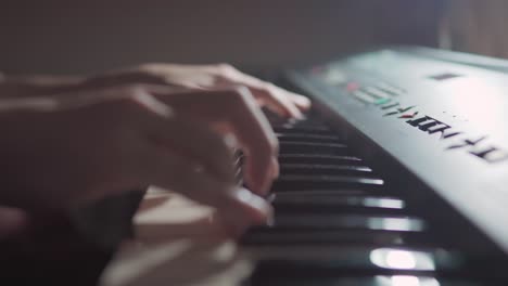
the black piano key at <358, 259> observed depth - 35.5 cm
measured depth of pixel <187, 153> - 37.6 cm
Euclidean pixel <187, 153>–the black piano key at <358, 259> - 9.0 cm
pixel <436, 228> distance from pixel <456, 182> - 2.4 cm
pixel <10, 145> distance to camera - 38.0 cm
pixel <436, 228> distance from viewpoint - 38.3 cm
pixel <456, 182> distance from viewpoint - 38.8 cm
